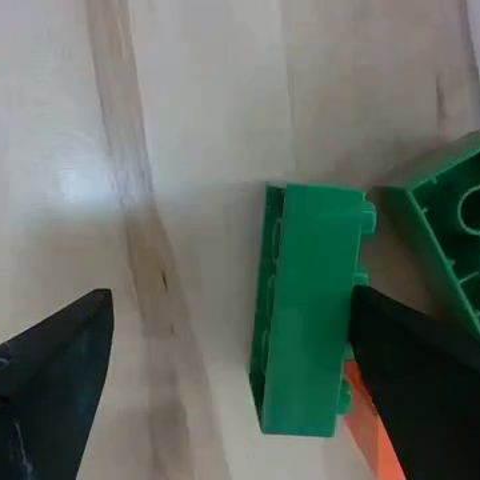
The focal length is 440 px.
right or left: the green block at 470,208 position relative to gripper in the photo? right
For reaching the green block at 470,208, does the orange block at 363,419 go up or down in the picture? up
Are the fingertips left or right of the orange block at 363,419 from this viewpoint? left
